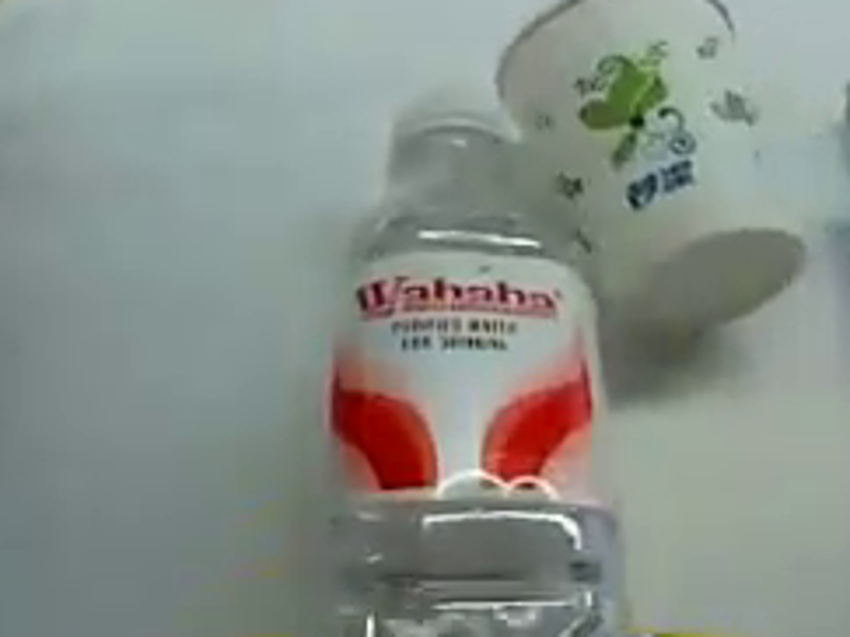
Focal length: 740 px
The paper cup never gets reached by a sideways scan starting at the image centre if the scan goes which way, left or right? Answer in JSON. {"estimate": "left"}
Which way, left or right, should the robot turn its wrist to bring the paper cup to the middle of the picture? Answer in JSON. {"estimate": "right"}
